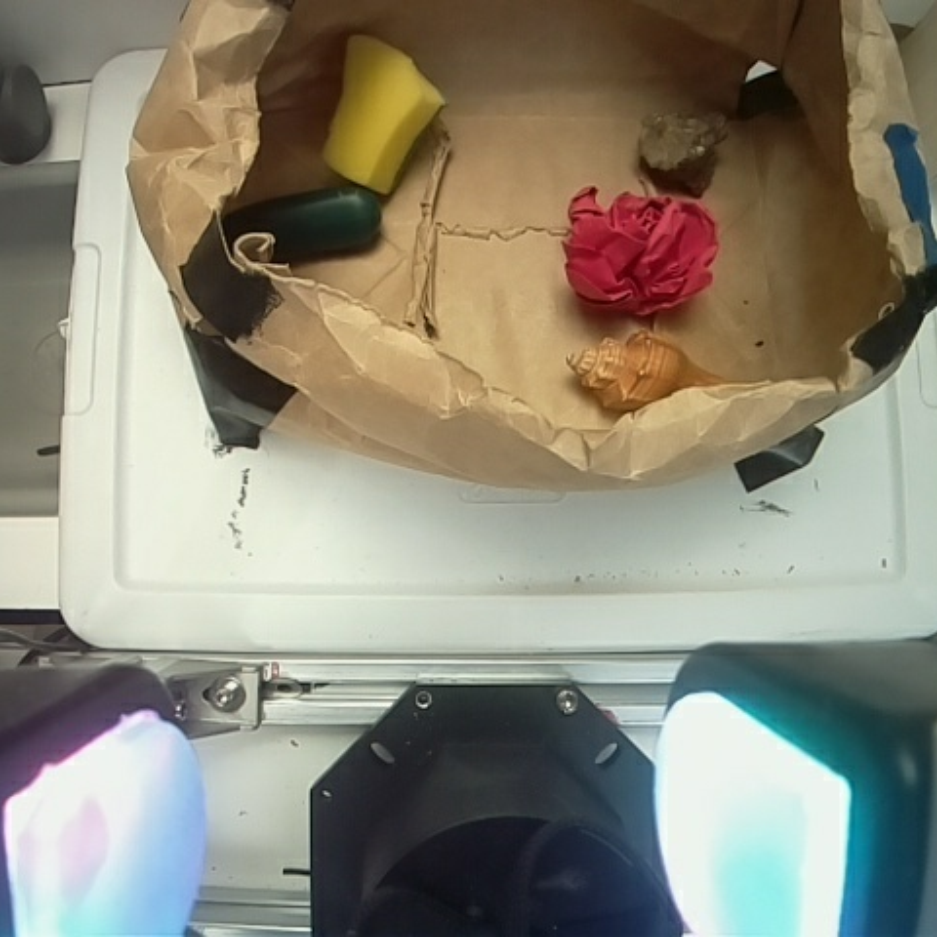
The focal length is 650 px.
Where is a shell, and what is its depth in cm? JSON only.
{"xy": [631, 375], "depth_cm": 26.0}
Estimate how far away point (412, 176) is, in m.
0.298
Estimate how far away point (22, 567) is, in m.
0.323
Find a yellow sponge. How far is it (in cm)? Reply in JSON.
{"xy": [387, 102], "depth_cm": 26.1}
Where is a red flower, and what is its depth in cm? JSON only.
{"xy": [639, 254], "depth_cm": 24.9}
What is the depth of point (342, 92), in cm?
27.0
